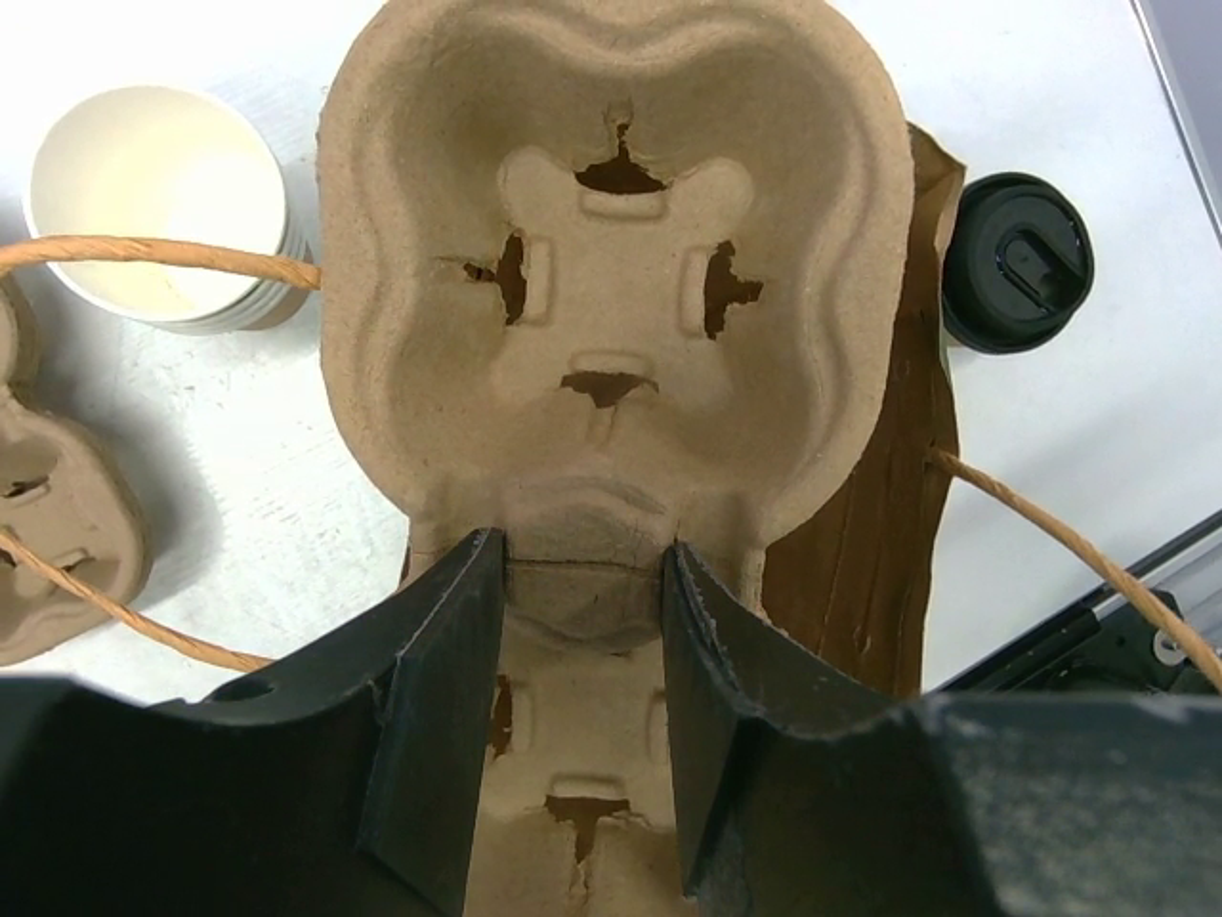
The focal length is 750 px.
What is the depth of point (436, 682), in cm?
9.1
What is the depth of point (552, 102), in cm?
14.6
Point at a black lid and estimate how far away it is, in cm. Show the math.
Pixel: (1020, 258)
Endpoints: (1018, 174), (1018, 350)
Size in pixels = 350 − 174 = 176 px
Real size ≈ 8.6 cm
Depth = focal length × real size ÷ size in pixels = 750 × 8.6 ÷ 176 = 36.6 cm
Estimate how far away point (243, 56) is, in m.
0.393
